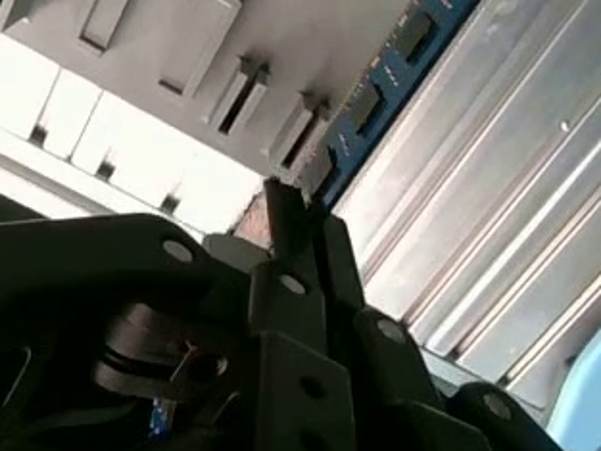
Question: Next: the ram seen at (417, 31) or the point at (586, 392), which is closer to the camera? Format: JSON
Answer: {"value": "ram seen at (417, 31)"}

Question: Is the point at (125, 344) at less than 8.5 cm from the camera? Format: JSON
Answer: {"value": false}

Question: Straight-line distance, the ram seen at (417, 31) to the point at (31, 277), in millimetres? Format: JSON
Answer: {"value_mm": 100}

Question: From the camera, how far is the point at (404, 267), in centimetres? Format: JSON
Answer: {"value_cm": 44.6}

